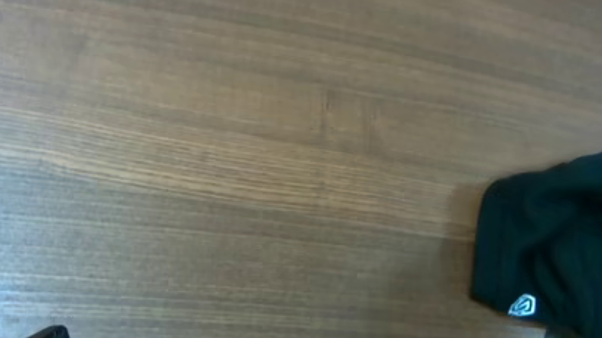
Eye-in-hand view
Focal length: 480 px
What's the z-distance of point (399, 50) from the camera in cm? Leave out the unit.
38.3
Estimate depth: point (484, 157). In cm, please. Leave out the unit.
35.7
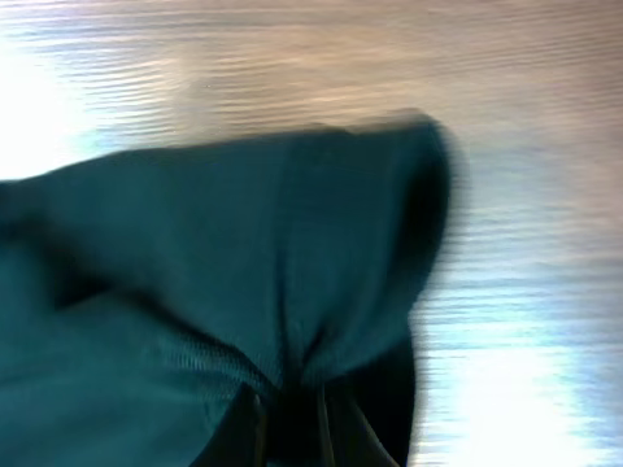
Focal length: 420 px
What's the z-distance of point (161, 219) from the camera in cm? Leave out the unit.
15.7
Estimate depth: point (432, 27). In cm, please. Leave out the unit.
15.2
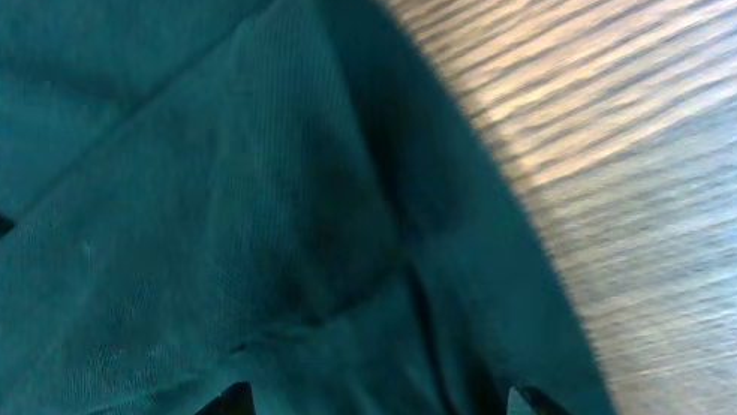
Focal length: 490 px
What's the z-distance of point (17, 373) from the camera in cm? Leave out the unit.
16.6
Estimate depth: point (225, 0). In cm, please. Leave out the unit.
11.2
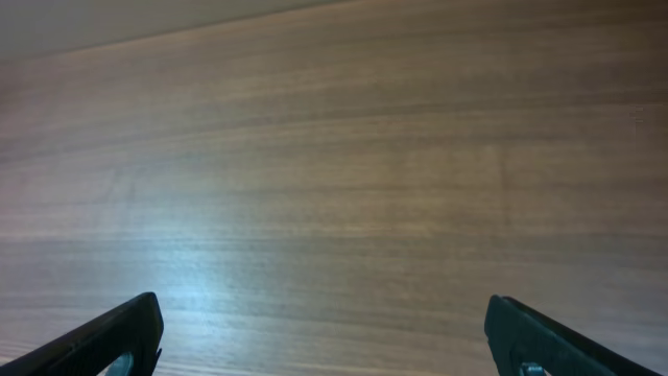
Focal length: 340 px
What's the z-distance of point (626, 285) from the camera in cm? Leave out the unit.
26.7
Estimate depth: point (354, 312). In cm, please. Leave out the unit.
30.4
